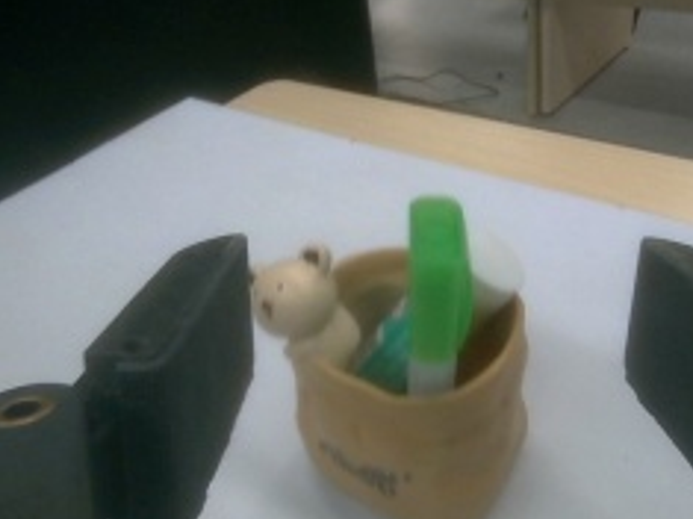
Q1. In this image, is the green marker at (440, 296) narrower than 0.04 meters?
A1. yep

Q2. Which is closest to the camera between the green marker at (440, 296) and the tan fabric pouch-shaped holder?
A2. the green marker

